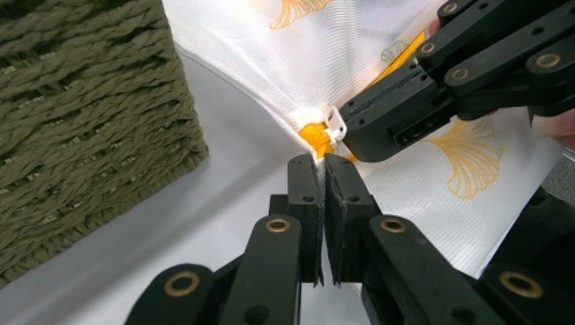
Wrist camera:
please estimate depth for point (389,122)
0.111 metres or so.
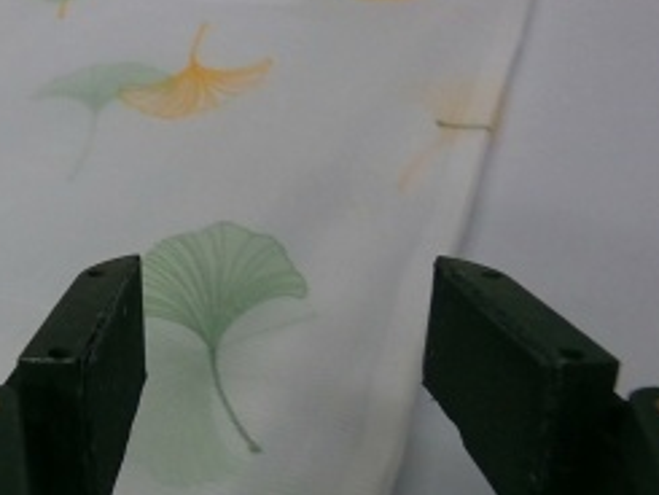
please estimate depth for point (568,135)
0.208 metres or so.
